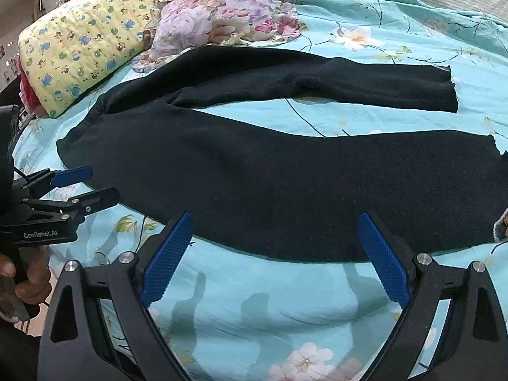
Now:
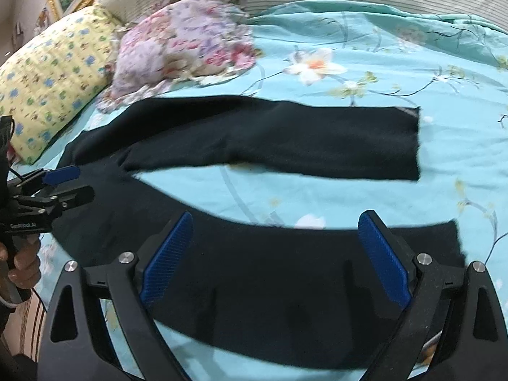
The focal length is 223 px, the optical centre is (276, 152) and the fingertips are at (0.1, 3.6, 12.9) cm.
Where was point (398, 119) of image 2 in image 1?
[434, 72]
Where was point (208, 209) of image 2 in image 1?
[277, 129]
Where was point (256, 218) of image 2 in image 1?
[327, 133]
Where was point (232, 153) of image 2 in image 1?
[299, 84]
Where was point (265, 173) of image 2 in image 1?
[330, 103]
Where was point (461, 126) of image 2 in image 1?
[482, 86]
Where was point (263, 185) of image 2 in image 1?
[329, 111]
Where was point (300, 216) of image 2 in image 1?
[369, 131]
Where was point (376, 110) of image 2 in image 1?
[416, 67]
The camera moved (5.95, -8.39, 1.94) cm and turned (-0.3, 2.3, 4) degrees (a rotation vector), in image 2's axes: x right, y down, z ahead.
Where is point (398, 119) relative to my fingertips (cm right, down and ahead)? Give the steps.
In image 1: (434, 72)
Lens distortion: too large to triangulate
Estimated depth ~ 21.1 cm
Right of the camera ~ 13.1 cm
Down from the camera ~ -3.5 cm
From the fingertips = (right, down, depth) - fingertips = (13.1, -3.5, 21.1) - (0.1, 3.6, 12.9) = (13.0, -7.1, 8.2) cm
Between the fingers? no
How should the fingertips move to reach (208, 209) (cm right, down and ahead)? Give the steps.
In image 1: (277, 129)
Lens distortion: small
Without the rotation = (277, 129) rotated by (0.3, -2.3, -4) degrees = (266, 128)
Shift in y = 128 - 209 = -81 px
Pixels from centre = 128 - 152 = -24 px
Depth = (focal length * move down - pixels from centre * move ahead) / shift = (223 * (-8.39) - (-24) * 1.94) / (-81) = (-1870.97 - (-46.56)) / (-81) = -1824.41 / (-81) = 22.5 cm
Right of the camera ~ -7.2 cm
Down from the camera ~ 6.1 cm
From the fingertips = (right, down, depth) - fingertips = (-7.2, 6.1, 22.5) - (0.1, 3.6, 12.9) = (-7.3, 2.5, 9.6) cm
Between the fingers? no
